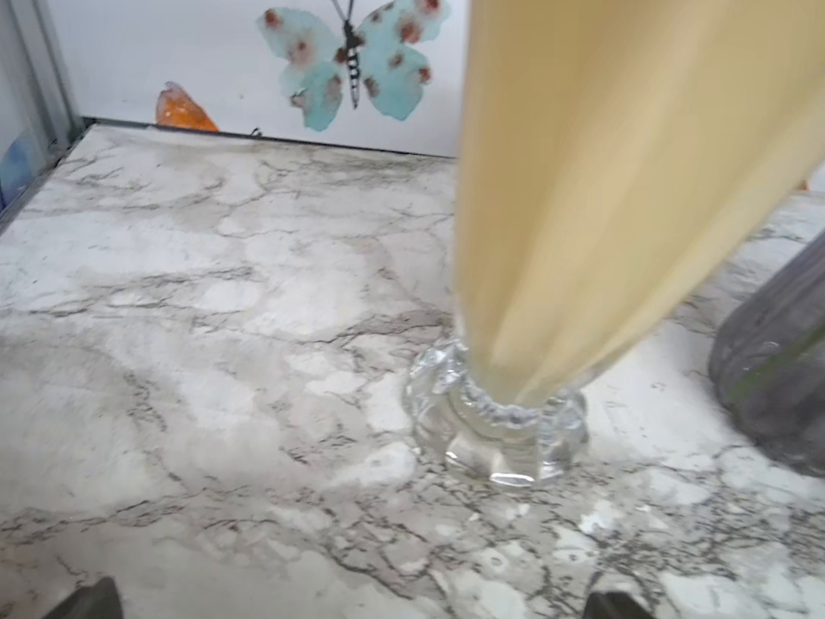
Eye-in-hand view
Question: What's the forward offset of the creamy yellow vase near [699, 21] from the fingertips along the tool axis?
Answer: approximately 0.040 m

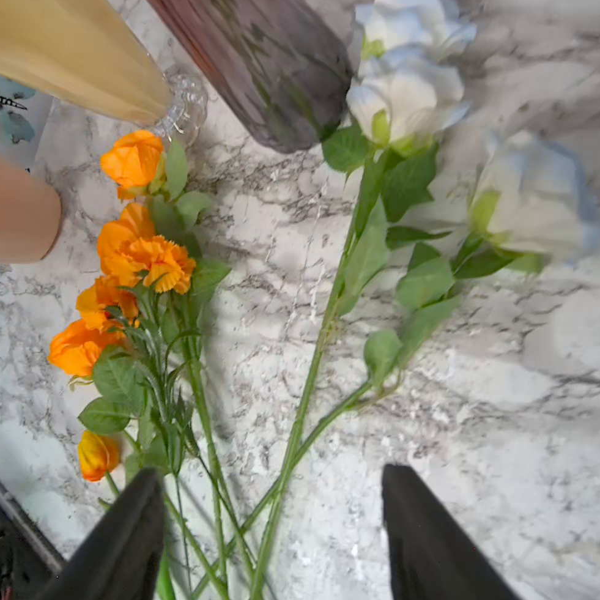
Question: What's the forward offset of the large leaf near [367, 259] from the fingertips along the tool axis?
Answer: approximately 0.169 m

